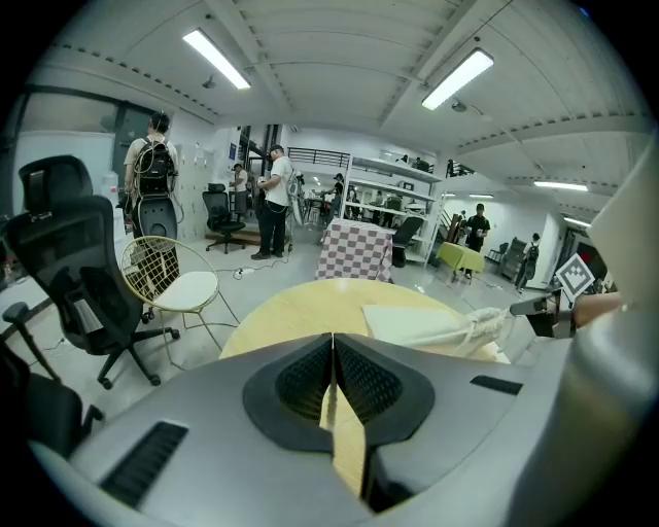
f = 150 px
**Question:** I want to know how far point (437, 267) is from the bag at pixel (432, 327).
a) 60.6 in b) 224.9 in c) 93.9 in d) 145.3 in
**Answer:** d

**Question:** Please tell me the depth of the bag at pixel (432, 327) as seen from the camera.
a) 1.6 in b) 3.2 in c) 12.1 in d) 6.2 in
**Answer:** c

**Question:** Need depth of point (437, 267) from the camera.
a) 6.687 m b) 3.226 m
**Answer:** b

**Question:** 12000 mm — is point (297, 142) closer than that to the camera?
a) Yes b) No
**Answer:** a

